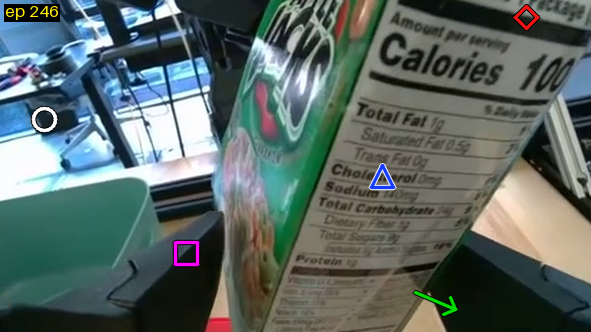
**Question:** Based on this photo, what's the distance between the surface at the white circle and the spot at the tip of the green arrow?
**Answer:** ~365.2 centimetres

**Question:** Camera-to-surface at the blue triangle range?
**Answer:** ~7.1 centimetres

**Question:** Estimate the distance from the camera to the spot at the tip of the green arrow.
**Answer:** ~8.8 centimetres

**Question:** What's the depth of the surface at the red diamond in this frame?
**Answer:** ~5.8 centimetres

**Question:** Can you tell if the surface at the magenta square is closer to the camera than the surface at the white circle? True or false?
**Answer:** true

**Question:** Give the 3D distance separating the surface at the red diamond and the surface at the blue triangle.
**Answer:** ~3.3 centimetres

